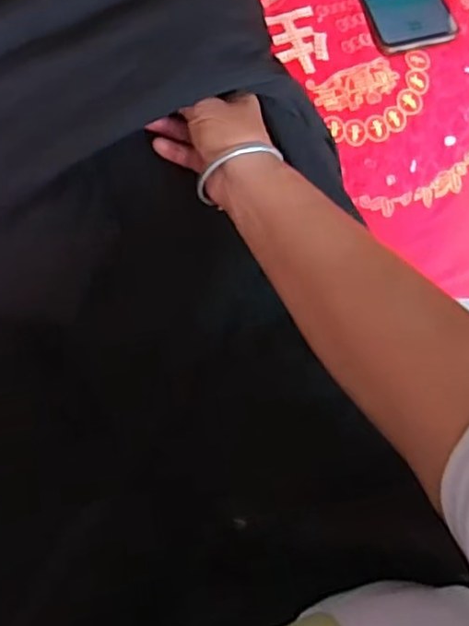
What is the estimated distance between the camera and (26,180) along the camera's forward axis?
0.463 meters

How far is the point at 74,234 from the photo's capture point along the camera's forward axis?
0.496 meters

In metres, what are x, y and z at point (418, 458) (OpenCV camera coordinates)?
(0.098, 0.074, 0.399)

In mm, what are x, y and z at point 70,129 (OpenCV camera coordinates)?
(-117, -132, 459)

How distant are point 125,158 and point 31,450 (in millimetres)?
223

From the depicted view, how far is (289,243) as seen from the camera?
0.430 meters

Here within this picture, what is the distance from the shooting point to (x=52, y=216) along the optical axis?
0.482 metres

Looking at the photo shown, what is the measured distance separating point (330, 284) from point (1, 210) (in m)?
0.234

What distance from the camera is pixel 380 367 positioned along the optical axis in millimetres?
403

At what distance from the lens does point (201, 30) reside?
0.477 meters

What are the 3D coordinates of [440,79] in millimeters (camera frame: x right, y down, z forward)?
(183, -209, 584)

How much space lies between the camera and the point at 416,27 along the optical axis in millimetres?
586

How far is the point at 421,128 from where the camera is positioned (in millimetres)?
586

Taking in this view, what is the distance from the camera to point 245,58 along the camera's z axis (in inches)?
19.25
